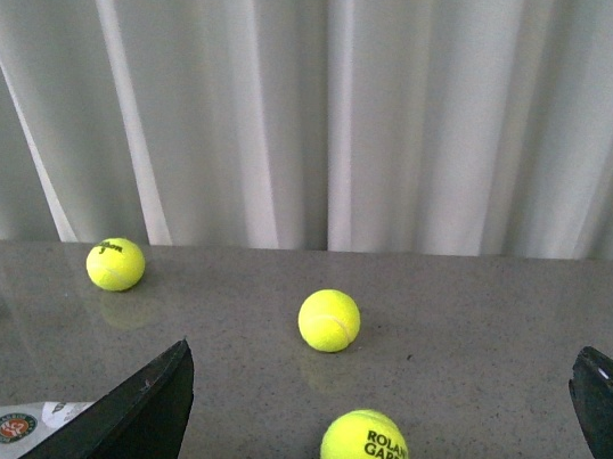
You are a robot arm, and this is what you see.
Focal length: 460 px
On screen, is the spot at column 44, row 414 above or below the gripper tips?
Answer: In the frame, the spot at column 44, row 414 is below the gripper tips.
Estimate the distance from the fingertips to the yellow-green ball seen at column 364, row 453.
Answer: I'd put it at 0.250 m.
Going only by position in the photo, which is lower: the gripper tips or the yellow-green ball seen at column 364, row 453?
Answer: In the photo, the yellow-green ball seen at column 364, row 453 appears lower than the gripper tips.
